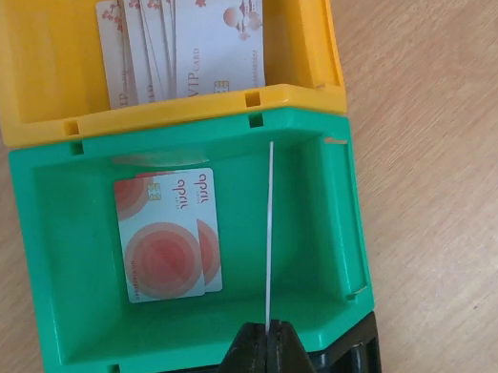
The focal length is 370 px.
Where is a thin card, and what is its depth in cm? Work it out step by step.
Location: (219, 17)
Endpoints: (176, 40), (263, 38)
Span in pixels = √((263 - 176)² + (40 - 38)²) = 87 px
Actual span ≈ 5.5 cm
Depth = focal length × actual span / span in pixels = 370 × 5.5 / 87 = 23.4 cm
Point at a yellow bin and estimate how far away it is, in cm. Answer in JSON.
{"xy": [50, 78], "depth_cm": 20.1}
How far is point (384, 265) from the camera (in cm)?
26.2
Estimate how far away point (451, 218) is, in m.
0.26
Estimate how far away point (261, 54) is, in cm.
23.2
